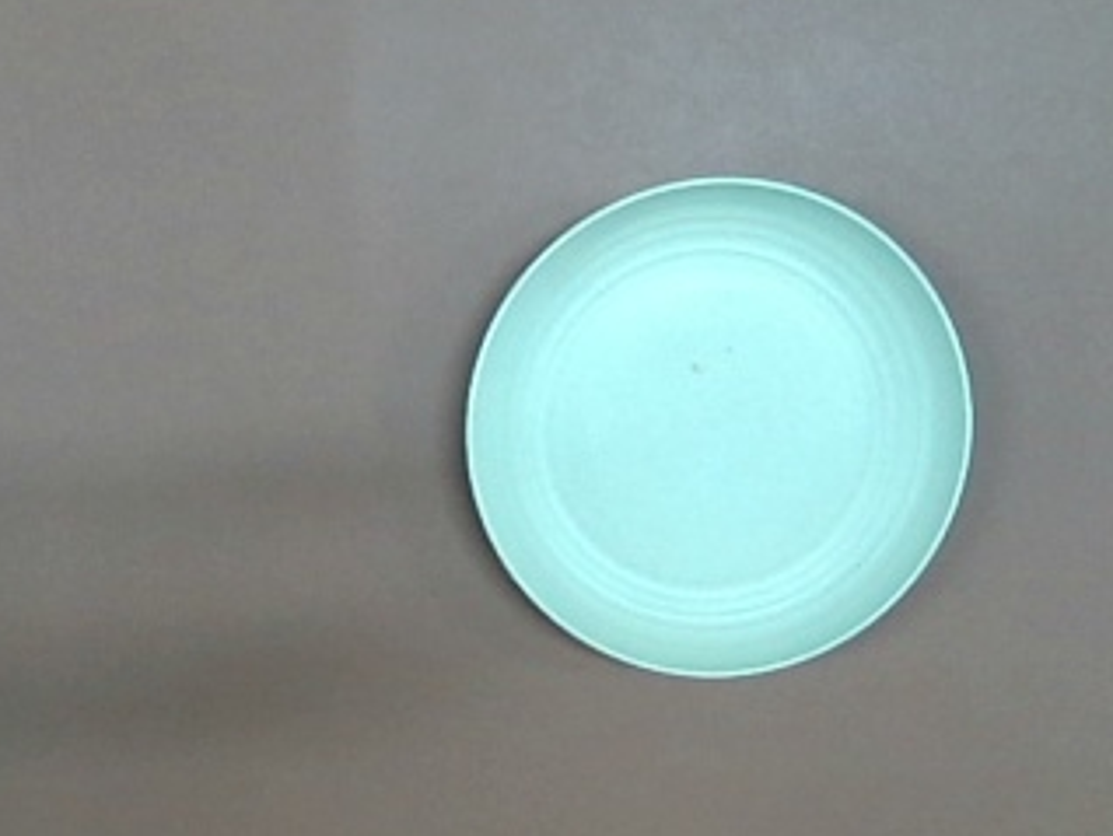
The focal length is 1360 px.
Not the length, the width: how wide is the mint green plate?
~223 millimetres
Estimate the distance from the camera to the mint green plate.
~614 millimetres
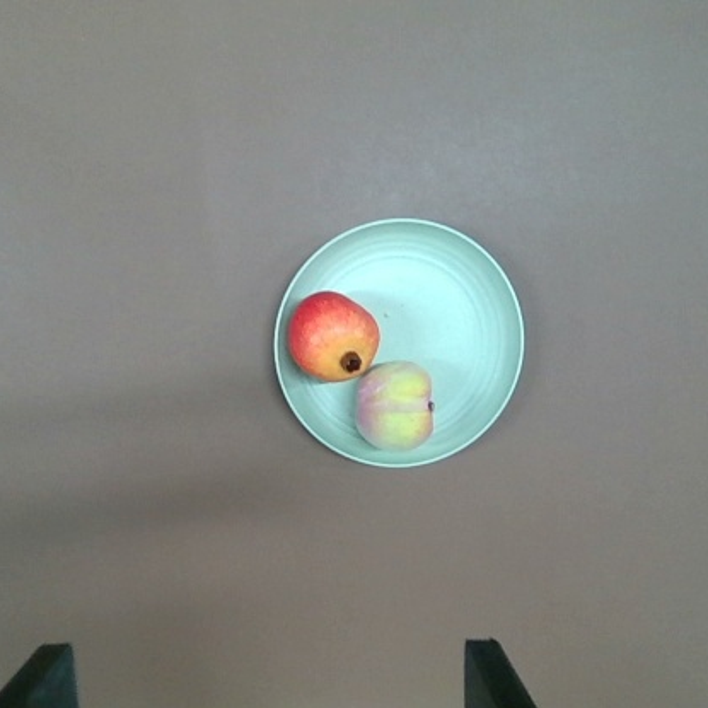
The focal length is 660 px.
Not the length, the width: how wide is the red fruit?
~76 millimetres
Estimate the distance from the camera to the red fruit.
~534 millimetres
